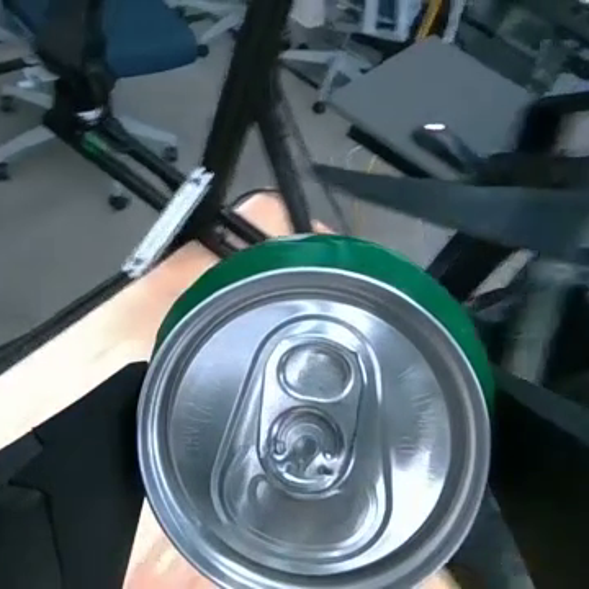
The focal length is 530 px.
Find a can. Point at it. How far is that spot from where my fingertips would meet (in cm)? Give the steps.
Where the fingertips would meet: pixel (326, 385), depth ≈ 10.9 cm
Can: pixel (314, 422), depth ≈ 8.5 cm
Ahead = object depth − fingertip depth = 8.5 − 10.9 = -2.4 cm
Right of the fingertips ≈ -0.4 cm
Down from the fingertips ≈ 0.2 cm
Distance = √(ahead² + right² + down²) = √((-2.4)² + (-0.4)² + 0.2²) = 2.4 cm
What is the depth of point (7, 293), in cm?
154.7
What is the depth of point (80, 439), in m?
0.071
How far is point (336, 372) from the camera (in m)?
0.085
